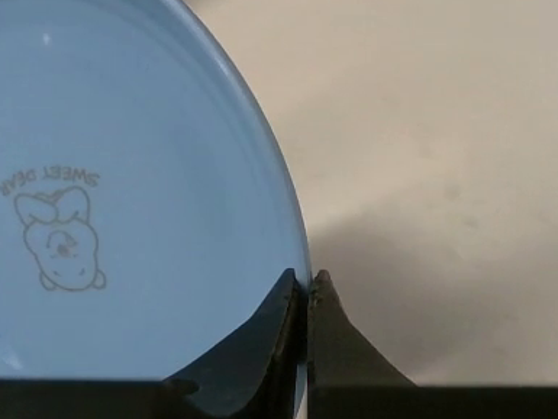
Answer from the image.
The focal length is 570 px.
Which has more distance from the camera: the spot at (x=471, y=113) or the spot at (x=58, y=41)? The spot at (x=471, y=113).
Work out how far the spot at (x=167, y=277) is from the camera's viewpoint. 17.9 cm.
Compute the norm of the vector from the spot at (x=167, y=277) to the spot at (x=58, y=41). 7.6 cm.
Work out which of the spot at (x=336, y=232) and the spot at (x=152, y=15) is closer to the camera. The spot at (x=152, y=15).
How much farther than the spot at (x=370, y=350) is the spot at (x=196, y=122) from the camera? 7.1 cm.
